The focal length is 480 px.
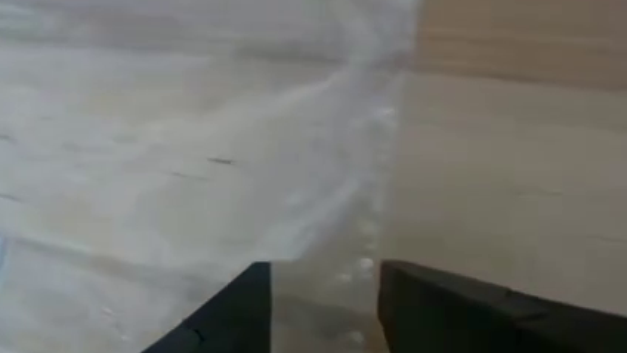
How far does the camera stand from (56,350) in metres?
0.119

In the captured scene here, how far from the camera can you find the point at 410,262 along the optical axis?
4.22 inches

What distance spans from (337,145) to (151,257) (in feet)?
0.180

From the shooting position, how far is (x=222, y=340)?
0.067 m

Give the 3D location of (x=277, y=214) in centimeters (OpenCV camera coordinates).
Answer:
(-0.9, 0.9, 11.5)

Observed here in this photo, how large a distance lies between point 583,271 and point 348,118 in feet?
0.197

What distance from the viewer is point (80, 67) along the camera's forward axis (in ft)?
0.436

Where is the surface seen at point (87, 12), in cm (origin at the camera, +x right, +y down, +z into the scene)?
(-6.5, -4.8, 13.6)

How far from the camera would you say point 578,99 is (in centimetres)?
10.8

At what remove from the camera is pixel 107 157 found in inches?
4.98

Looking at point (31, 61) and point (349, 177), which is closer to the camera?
point (349, 177)

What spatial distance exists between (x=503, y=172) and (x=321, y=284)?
0.048 metres

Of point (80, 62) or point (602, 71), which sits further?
point (80, 62)

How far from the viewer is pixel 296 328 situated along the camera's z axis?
4.32 inches

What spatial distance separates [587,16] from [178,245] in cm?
10.9

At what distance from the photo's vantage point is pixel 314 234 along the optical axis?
113 mm

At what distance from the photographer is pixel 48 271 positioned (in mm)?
124

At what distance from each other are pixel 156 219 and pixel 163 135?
0.022m

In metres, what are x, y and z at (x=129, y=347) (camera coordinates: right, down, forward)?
(-0.047, 0.043, 0.116)

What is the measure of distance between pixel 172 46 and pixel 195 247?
2.16 inches

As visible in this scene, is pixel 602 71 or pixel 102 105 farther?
pixel 102 105
